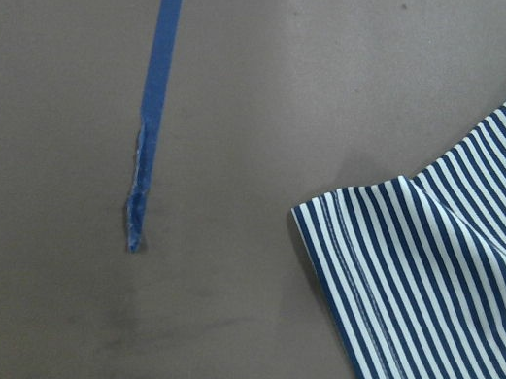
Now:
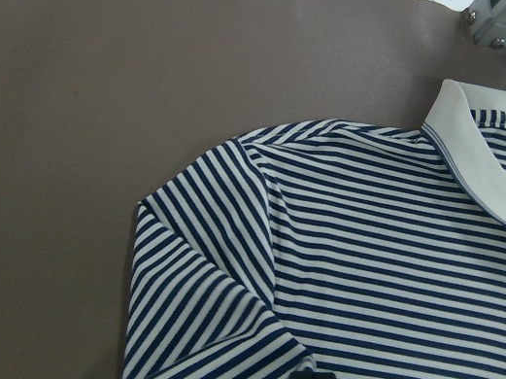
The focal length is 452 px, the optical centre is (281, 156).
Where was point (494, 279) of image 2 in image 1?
out of view
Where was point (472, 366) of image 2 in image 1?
out of view
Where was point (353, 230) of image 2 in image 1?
out of view
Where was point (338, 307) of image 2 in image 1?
out of view
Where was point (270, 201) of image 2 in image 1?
out of view
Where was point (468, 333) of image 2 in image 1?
out of view
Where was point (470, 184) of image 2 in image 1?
out of view
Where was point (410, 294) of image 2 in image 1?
out of view
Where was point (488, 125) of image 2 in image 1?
out of view
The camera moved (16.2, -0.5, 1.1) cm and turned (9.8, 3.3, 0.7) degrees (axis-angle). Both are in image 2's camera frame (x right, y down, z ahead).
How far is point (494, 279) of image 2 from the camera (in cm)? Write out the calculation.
In image 1: out of view, so can't triangulate
Depth ≈ 25.5 cm
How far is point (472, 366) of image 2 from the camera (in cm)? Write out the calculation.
In image 1: out of view, so can't triangulate
Depth ≈ 23.1 cm
